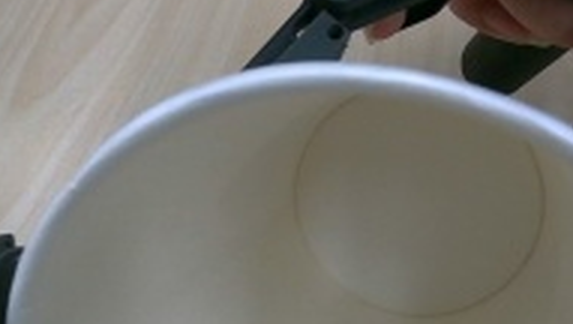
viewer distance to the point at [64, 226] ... 2.4 inches
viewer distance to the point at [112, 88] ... 9.3 inches
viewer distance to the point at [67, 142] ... 8.6 inches
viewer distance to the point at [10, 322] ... 2.5 inches
